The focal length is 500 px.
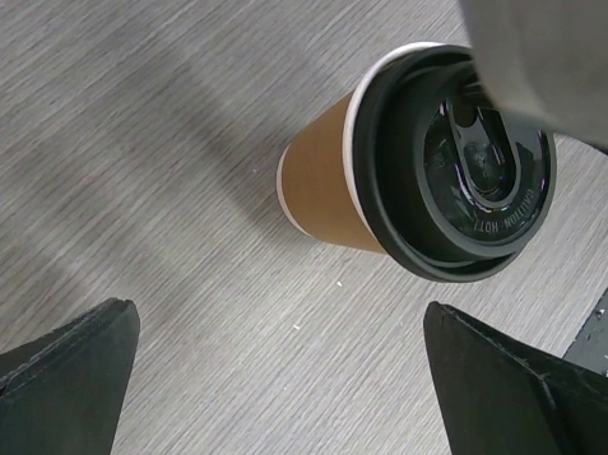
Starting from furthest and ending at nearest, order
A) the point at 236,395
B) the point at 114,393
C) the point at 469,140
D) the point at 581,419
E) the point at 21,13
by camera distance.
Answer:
the point at 236,395 > the point at 21,13 > the point at 469,140 > the point at 114,393 > the point at 581,419

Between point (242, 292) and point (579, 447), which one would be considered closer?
point (579, 447)

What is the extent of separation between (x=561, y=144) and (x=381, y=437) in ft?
0.81

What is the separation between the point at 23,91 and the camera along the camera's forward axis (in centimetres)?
21.3

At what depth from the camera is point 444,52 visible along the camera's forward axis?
0.616 feet

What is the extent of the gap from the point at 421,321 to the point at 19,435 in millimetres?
256

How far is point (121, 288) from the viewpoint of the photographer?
227 mm

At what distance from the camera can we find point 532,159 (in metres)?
0.19

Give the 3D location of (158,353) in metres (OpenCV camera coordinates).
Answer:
(-0.069, 0.060, 0.234)

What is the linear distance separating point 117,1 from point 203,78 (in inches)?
1.99

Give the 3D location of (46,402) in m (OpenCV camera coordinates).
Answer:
(-0.048, 0.032, 0.090)

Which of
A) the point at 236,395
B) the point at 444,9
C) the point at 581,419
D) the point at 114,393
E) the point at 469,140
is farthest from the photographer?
the point at 444,9

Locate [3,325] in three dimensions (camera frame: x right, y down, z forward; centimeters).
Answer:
(-12.7, 4.1, 20.5)

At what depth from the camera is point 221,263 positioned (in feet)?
0.82

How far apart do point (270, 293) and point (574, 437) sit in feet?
0.65

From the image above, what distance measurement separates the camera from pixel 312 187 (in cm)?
21.5

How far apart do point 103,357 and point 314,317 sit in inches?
6.46

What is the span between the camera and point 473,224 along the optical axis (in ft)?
0.58

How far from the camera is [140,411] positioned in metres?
0.23

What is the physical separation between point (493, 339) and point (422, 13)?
0.26 m

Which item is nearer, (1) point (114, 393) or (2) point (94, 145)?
(1) point (114, 393)

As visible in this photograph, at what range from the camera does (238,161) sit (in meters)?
0.26

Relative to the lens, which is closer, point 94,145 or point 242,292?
point 94,145
